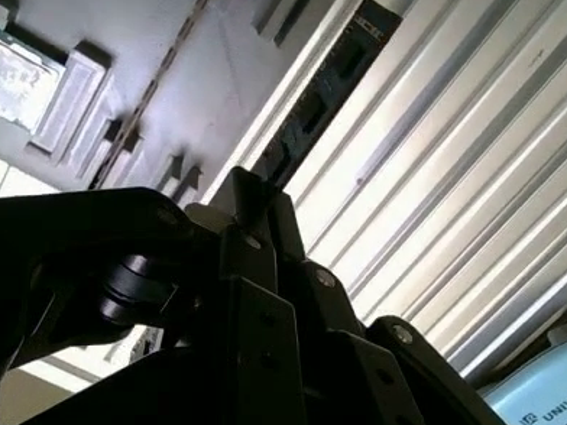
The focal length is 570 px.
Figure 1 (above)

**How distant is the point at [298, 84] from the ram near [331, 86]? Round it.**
Roughly 14 cm

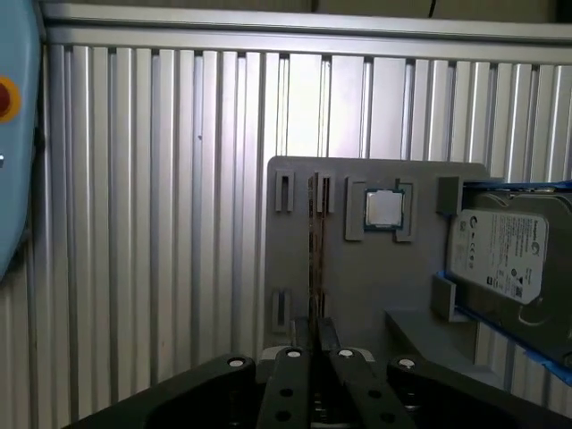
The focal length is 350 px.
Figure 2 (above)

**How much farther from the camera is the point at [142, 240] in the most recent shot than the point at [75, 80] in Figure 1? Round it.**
8 cm

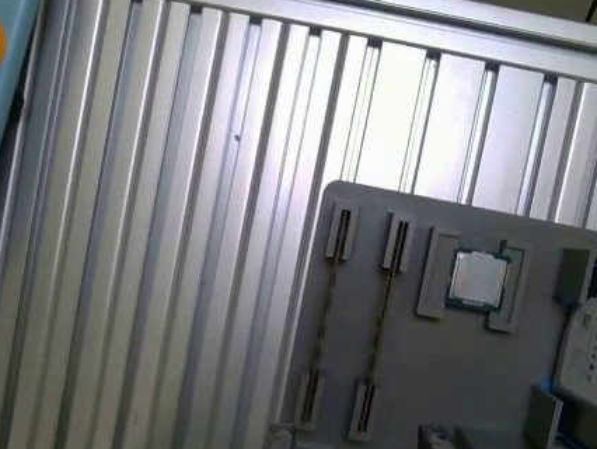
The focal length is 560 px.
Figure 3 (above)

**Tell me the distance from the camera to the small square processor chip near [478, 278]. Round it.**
Roughly 34 cm

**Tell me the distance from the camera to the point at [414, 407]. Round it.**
Roughly 35 cm

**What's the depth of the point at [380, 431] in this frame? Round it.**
Roughly 36 cm

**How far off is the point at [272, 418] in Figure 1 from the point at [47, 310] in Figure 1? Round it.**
Roughly 4 cm

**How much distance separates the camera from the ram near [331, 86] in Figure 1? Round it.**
Roughly 15 cm

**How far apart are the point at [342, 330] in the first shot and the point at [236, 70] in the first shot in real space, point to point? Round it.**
Roughly 19 cm

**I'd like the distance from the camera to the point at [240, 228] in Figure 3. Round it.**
Roughly 37 cm

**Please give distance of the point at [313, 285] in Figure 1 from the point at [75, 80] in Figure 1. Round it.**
Roughly 19 cm

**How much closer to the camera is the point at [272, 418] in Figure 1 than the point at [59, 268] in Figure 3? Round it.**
31 cm

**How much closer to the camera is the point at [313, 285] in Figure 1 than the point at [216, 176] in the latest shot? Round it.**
25 cm

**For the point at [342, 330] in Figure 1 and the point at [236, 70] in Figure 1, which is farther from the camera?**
The point at [236, 70] in Figure 1

